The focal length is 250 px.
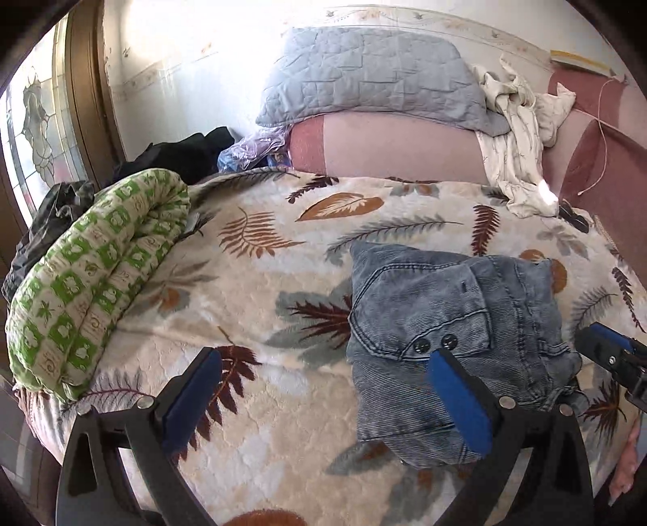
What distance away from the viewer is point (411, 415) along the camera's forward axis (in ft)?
0.477

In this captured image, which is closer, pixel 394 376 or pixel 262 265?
pixel 394 376

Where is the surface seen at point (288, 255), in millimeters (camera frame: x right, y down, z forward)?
(-50, -34, 366)

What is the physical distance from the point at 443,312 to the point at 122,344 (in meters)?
0.379

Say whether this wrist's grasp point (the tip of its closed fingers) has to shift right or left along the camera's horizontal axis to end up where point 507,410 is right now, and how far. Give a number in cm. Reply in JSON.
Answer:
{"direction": "right", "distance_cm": 5.9}

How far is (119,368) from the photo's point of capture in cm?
21.4

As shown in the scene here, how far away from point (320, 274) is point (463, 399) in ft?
0.883

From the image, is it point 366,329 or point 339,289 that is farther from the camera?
point 339,289

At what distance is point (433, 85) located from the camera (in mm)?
408

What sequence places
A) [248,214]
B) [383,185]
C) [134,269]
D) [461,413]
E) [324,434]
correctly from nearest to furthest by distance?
1. [461,413]
2. [324,434]
3. [134,269]
4. [248,214]
5. [383,185]

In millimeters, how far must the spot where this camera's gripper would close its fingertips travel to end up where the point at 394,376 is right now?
85

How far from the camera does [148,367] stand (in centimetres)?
21.8

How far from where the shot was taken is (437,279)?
0.724 feet

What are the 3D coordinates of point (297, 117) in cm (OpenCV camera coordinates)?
(-6.7, -42.1, 54.7)

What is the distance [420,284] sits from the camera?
227mm

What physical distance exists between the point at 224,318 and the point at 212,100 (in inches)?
35.62

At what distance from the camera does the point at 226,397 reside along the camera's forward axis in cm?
20.3

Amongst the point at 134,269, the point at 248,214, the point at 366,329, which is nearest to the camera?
the point at 366,329

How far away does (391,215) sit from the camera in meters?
0.435

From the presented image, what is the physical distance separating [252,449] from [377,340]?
14.5cm

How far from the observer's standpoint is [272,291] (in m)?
0.312

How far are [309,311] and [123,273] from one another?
30.0 centimetres

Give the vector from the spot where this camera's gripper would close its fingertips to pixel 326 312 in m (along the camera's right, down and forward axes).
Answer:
(0.005, 0.004, 0.151)

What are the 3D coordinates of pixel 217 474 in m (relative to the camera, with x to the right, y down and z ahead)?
(-0.088, 0.164, 0.145)

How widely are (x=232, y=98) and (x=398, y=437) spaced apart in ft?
3.418

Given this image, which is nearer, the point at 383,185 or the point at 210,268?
the point at 210,268

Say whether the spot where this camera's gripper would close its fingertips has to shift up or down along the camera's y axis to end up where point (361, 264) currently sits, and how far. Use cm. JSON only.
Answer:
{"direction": "up", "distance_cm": 5.1}
